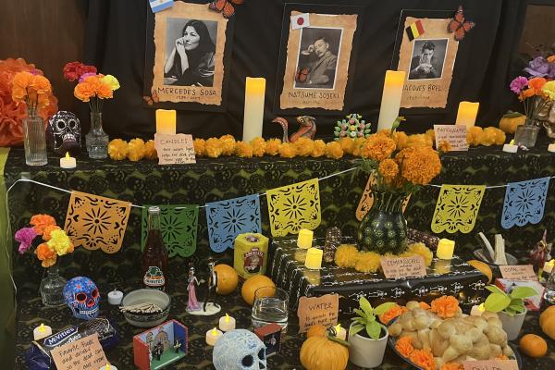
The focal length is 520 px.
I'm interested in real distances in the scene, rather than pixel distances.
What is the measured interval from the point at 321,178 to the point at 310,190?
53mm

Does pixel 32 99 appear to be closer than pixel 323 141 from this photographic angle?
Yes

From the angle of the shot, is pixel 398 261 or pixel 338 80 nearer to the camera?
pixel 398 261

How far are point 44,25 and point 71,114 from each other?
0.31 metres

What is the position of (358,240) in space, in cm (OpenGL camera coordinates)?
(25, -17, -159)

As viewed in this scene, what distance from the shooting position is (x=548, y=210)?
6.73 feet

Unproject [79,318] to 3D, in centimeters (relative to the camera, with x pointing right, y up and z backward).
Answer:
(-52, -35, -137)

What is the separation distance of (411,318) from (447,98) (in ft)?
3.55

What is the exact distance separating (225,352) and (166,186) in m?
0.56

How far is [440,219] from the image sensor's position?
1.88 metres

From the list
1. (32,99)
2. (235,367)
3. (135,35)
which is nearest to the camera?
(235,367)

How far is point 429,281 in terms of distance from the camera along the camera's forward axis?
1498mm

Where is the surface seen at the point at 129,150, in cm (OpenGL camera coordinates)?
(-43, 10, -152)

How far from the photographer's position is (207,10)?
64.5 inches

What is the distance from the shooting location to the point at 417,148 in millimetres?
1408

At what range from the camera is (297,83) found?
1845 millimetres

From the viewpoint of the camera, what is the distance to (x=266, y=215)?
1.68 m

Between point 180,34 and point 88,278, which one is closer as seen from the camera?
point 88,278

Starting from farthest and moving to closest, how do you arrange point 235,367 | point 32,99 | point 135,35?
point 135,35, point 32,99, point 235,367

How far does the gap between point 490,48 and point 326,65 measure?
71 centimetres

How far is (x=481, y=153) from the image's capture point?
1.88m

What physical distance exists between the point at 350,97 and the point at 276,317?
901mm

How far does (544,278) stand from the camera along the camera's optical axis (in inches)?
70.1
